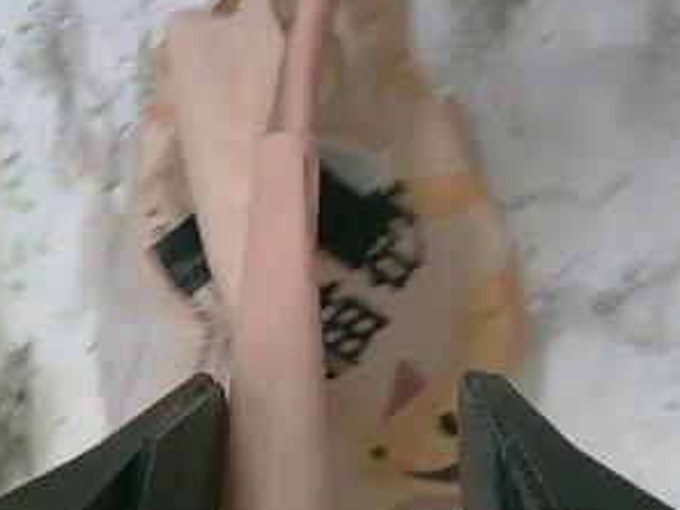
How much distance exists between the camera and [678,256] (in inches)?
14.17

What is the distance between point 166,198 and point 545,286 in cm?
19.9

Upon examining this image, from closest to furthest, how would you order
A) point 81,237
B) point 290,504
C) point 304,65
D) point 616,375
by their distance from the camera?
point 290,504 < point 304,65 < point 616,375 < point 81,237

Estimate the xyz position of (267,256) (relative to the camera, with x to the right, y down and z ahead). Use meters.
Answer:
(-0.012, 0.000, 0.158)

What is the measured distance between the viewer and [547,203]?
37.5 cm

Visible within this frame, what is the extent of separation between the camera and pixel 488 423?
11.6 cm

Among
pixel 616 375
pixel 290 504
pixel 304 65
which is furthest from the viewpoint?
pixel 616 375

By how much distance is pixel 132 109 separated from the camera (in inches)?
16.81

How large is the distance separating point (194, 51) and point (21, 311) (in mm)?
260

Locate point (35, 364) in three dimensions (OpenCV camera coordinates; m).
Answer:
(-0.141, 0.051, 0.423)

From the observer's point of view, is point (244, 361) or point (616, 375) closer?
point (244, 361)

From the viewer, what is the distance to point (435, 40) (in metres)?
0.395

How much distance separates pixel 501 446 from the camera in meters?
0.107

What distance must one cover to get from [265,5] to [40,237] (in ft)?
0.869

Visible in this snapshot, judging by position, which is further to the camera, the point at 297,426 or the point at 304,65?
the point at 304,65

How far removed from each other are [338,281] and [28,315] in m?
0.256

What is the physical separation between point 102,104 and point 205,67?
9.57 inches

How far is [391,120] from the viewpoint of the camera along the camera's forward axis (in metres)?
0.240

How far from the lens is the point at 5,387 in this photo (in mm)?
425

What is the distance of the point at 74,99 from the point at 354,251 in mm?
263

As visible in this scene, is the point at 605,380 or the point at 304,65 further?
the point at 605,380

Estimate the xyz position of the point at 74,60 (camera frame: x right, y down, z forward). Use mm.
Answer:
(-126, -92, 438)

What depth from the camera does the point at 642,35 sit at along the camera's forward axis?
0.374m
